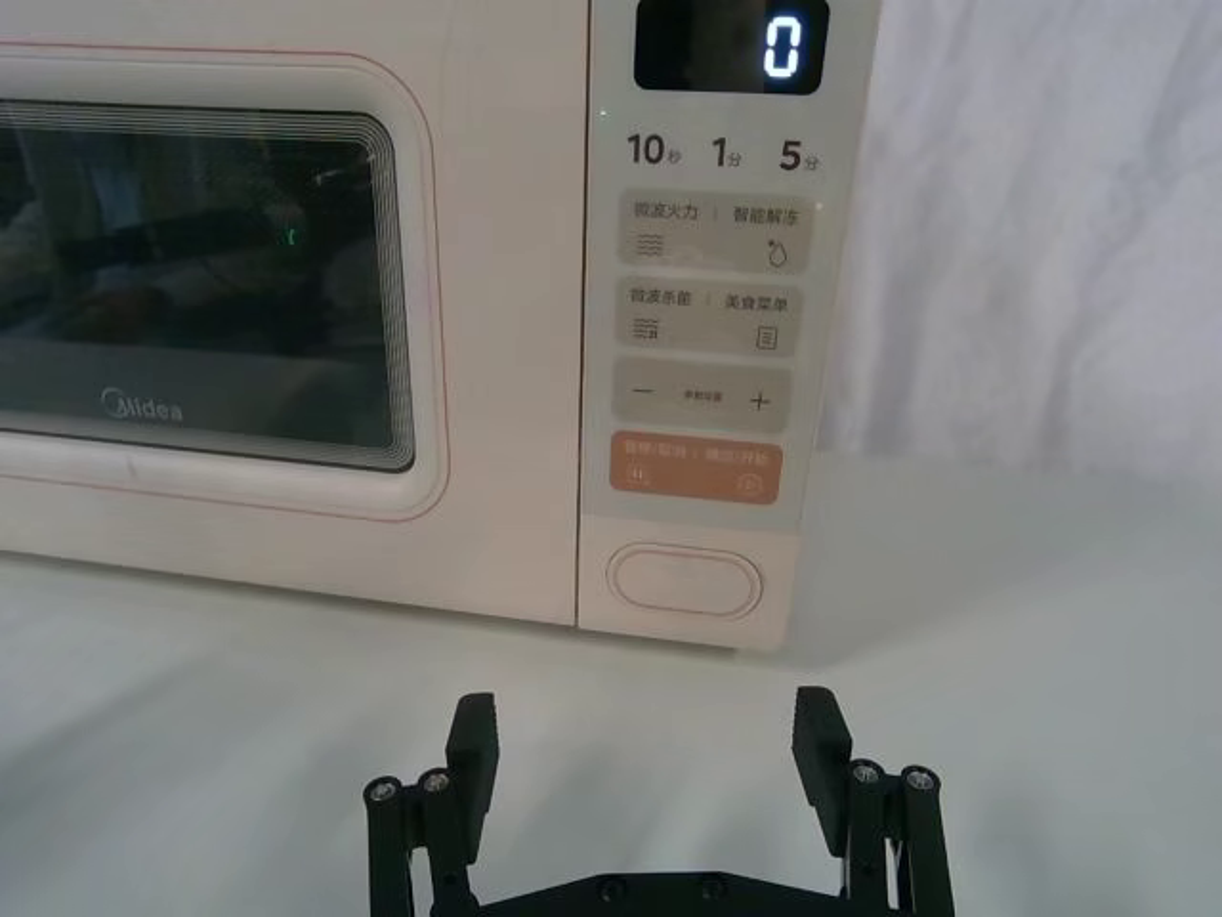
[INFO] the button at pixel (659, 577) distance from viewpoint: 28.1 centimetres
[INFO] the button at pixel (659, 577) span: 5.7 centimetres
